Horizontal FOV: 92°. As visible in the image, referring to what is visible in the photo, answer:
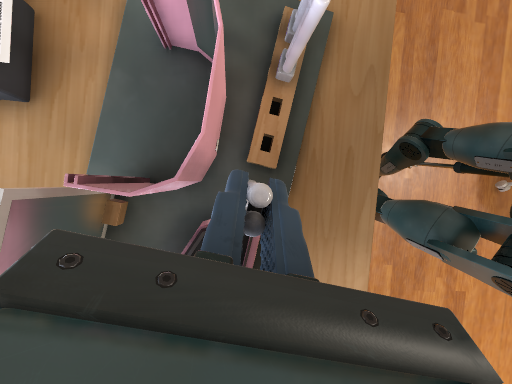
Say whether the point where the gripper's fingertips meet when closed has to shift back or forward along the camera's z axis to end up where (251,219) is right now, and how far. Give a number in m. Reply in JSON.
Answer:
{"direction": "back", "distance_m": 0.033}

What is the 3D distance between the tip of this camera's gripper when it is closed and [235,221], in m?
0.053

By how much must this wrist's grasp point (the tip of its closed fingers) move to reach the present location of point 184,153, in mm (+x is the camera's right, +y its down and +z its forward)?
(-96, -50, 185)

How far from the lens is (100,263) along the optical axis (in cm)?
5.6

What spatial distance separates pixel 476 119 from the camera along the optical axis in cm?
133.6

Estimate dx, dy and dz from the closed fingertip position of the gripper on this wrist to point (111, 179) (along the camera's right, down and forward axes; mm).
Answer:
(-130, -9, 73)

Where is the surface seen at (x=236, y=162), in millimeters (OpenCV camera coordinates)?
(-27, -41, 346)

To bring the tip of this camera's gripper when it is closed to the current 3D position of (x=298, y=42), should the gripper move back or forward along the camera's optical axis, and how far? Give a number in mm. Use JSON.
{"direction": "forward", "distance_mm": 93}

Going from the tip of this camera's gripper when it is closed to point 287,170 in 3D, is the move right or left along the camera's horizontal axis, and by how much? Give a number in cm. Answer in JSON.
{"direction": "right", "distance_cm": 4.5}

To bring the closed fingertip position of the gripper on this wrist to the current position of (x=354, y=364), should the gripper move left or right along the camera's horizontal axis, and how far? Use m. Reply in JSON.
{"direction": "right", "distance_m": 0.022}

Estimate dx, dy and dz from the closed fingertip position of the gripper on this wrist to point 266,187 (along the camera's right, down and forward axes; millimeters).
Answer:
(6, 0, -33)

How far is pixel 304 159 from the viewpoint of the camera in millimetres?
368

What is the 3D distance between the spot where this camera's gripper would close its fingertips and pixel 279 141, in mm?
197

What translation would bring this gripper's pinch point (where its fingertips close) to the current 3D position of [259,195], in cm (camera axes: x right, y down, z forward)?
(0.2, 0.4, -3.3)

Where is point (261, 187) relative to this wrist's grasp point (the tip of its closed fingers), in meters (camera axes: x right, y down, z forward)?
(0.003, 0.000, -0.033)

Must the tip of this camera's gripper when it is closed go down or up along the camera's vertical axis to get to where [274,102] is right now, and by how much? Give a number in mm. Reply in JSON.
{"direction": "up", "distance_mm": 123}

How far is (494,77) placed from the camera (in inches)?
52.62

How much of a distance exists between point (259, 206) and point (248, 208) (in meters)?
0.010

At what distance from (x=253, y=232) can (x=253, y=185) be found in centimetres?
2.3
